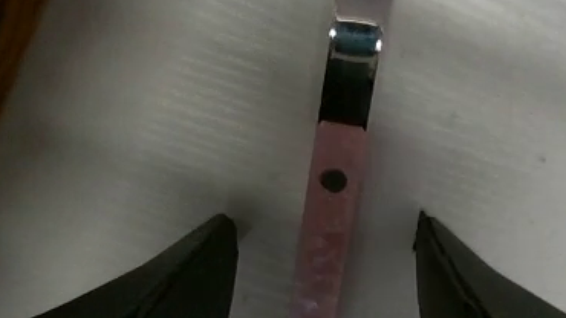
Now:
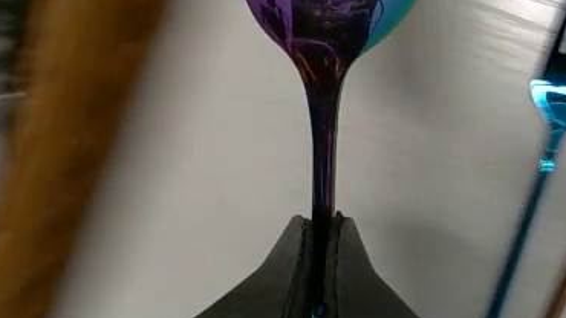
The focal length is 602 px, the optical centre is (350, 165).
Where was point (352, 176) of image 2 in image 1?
[506, 26]
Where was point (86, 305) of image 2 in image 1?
[16, 255]
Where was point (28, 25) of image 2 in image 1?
out of view
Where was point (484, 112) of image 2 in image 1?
out of view
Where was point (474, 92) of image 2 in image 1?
out of view
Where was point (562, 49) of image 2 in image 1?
out of view
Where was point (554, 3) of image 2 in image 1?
out of view
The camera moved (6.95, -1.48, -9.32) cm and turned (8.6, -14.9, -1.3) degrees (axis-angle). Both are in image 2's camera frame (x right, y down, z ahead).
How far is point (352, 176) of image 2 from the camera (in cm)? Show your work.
Same point in image 1: (506, 26)
Lens distortion: small
Without the rotation = (506, 26) rotated by (-8.6, 14.9, 1.3) degrees = (686, 115)
Parallax in x = 686 − 352 = 334 px
Pixels from centre = 686 − 350 = 336 px
Depth = (focal length × move right − pixels from centre × move ahead) / parallax = (602 × 6.95 − 336 × (-9.32)) / 334 = (4183.9 − (-3131.52)) / 334 = 7315.42 / 334 = 21.9 cm
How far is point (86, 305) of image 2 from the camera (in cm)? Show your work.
Same point in image 1: (16, 255)
Lens distortion: small
Without the rotation = (16, 255) rotated by (-8.6, 14.9, 1.3) degrees = (189, 331)
Parallax in x = 189 − 86 = 103 px
Pixels from centre = 189 − 350 = -161 px
Depth = (focal length × move right − pixels from centre × move ahead) / parallax = (602 × 6.95 − (-161) × (-9.32)) / 103 = (4183.9 − 1500.52) / 103 = 2683.38 / 103 = 26.1 cm
